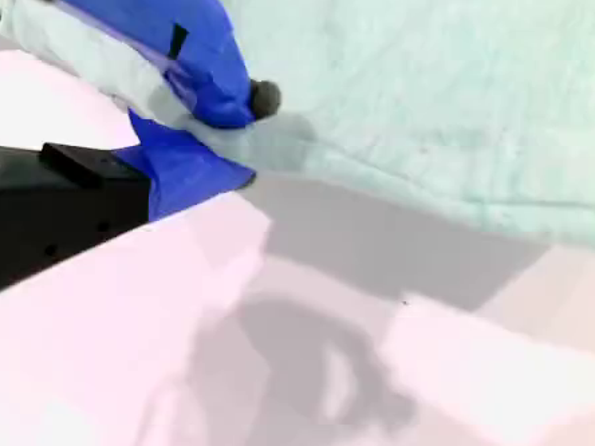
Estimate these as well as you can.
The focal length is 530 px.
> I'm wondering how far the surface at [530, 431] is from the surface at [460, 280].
3.4 cm
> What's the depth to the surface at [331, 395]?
13.5 cm
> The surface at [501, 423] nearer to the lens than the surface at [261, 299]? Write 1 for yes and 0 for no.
1
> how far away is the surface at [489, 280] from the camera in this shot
12.1 cm
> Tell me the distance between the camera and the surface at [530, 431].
11.2 cm
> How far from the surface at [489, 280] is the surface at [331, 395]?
4.8 cm
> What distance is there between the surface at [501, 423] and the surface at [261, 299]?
6.6 cm
